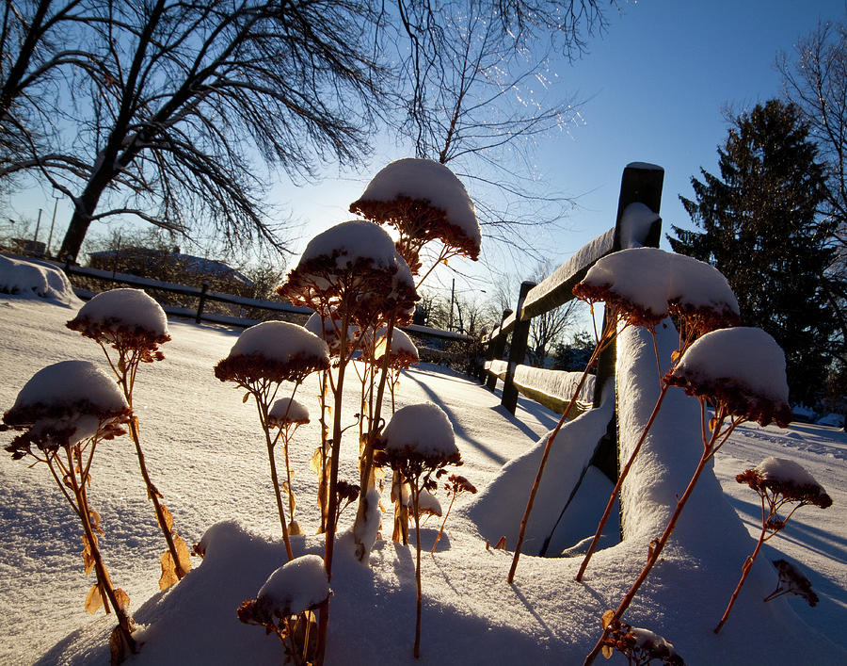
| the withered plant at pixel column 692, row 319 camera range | 0.63 m |
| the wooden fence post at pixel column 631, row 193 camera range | 1.36 m |
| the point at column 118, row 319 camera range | 0.63 m |
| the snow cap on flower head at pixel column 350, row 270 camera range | 0.53 m |
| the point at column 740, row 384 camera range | 0.50 m |
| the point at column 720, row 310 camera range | 0.60 m |
